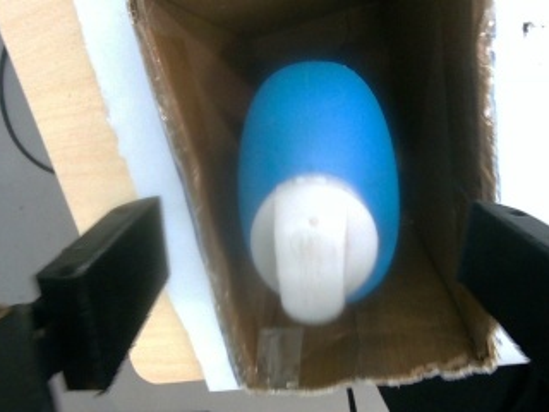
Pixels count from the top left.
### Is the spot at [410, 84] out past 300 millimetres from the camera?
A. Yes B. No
B

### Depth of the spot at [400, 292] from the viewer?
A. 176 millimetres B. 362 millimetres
A

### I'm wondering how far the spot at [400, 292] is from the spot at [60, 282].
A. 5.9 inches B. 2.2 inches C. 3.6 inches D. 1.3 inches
A

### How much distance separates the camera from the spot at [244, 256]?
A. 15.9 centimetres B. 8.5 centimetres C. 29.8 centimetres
A

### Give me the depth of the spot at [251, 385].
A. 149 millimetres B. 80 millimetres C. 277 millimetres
A

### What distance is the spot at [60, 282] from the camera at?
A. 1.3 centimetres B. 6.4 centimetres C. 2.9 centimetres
B

